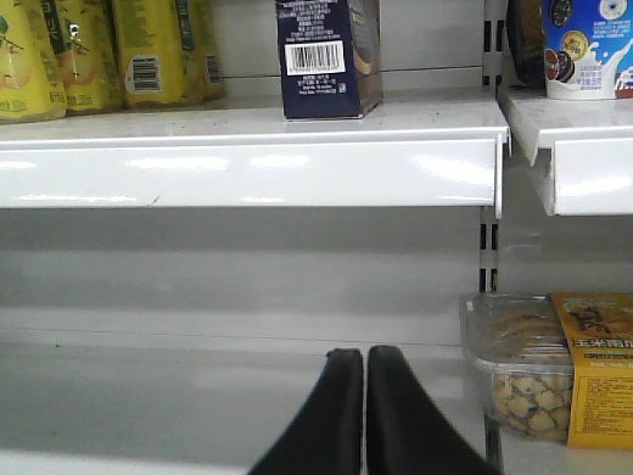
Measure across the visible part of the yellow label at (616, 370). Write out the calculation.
Physical span ~ 14.7 cm
Endpoints: (607, 294), (626, 449)
Span in pixels = sqrt((626 - 607)**2 + (449 - 294)**2) = 156 px
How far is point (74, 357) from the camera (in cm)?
74.4
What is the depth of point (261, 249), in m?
0.68
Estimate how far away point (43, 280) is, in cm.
75.8
